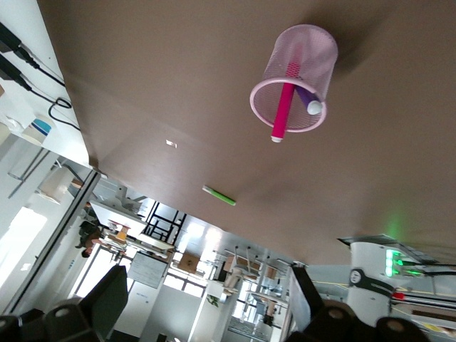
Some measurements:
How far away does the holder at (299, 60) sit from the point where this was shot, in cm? Close to 31.9 cm.
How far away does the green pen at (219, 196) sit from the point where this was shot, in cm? Close to 96.9 cm.
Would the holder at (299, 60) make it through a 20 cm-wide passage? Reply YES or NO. YES
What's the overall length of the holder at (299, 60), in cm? Looks like 14.1 cm.
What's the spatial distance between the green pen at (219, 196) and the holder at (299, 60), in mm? Just about 694 mm.
